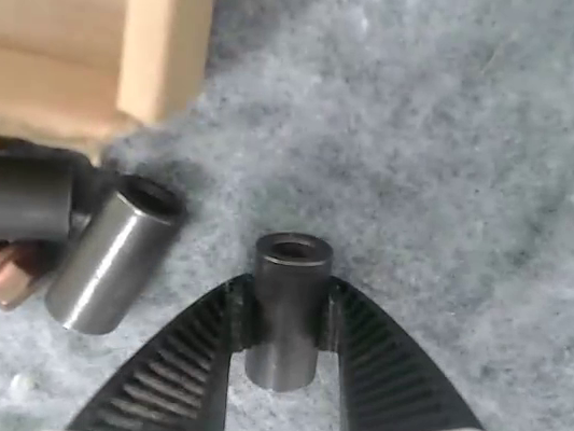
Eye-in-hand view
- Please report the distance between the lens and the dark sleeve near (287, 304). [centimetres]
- The camera is 10.9 centimetres from the dark sleeve near (287, 304).
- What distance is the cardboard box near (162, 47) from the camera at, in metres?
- 0.064 metres from the camera.
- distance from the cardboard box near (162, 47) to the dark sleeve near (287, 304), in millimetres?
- Best guess: 64 millimetres.
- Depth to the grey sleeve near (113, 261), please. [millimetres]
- The camera is 106 millimetres from the grey sleeve near (113, 261).
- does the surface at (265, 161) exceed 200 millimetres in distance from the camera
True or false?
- false
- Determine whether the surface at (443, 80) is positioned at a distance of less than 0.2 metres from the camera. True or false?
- true
